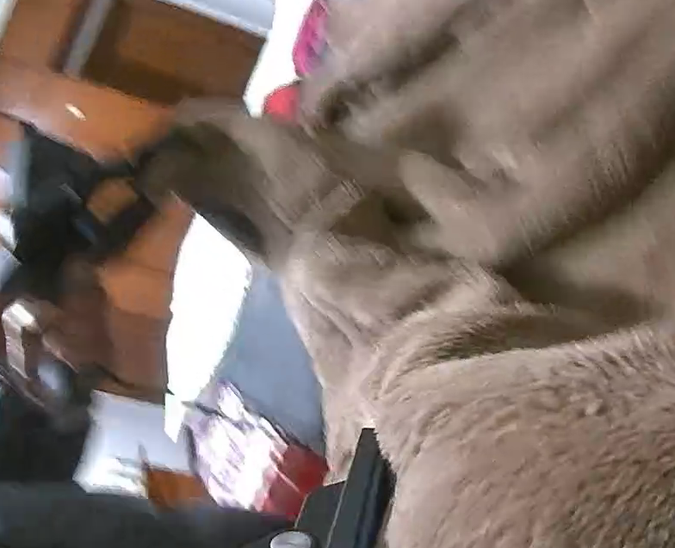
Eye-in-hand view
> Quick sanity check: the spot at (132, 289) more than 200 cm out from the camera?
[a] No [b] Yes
[b] Yes
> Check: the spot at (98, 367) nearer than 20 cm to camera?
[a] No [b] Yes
[a] No
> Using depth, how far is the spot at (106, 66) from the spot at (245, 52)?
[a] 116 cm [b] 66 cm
[a] 116 cm
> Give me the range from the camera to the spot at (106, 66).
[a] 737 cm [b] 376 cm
[b] 376 cm
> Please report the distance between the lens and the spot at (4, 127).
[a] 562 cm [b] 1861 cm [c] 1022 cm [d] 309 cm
[d] 309 cm
